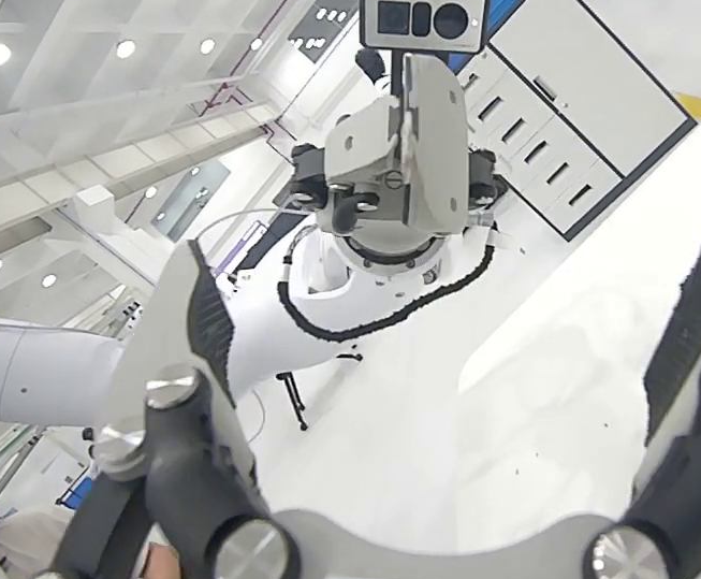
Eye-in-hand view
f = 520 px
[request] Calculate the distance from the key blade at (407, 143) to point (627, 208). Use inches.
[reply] That's roughly 15.6 inches.
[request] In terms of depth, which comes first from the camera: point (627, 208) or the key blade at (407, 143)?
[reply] Closer: the key blade at (407, 143)
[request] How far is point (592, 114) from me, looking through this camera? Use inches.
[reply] About 78.8 inches.
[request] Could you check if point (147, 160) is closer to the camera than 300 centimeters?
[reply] No.
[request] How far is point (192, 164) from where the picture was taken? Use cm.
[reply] Somewhere near 619.3 centimeters.
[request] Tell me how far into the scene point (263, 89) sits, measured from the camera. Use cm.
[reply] Depth: 622.3 centimeters.
